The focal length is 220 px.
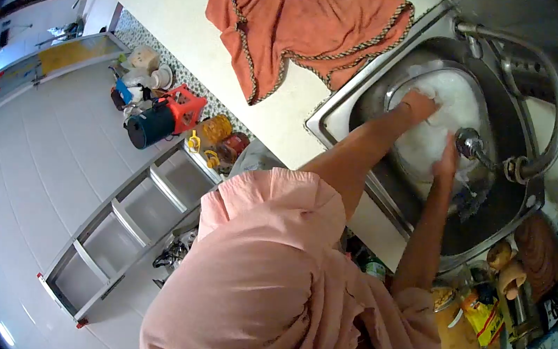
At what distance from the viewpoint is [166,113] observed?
3.777ft

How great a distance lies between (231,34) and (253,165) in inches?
13.62

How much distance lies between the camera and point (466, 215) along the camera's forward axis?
0.453 m

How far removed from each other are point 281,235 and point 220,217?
7.0cm

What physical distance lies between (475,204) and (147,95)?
6.247 ft

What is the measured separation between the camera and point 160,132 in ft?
3.740

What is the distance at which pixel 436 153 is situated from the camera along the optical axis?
39.9cm

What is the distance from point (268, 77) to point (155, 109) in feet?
3.411

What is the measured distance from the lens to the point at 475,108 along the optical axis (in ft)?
1.059

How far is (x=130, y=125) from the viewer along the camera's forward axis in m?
1.050

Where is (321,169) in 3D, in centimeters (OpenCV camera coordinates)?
(4.9, -0.6, 24.6)

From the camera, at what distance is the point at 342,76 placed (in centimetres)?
32.3

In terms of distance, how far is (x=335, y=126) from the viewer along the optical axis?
383 millimetres

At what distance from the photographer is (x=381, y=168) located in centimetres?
49.9

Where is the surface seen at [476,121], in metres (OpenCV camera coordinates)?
(0.457, -0.123, 0.329)

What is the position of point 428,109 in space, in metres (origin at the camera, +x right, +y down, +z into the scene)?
(0.341, -0.149, 0.391)

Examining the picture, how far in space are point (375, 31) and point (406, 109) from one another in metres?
0.178
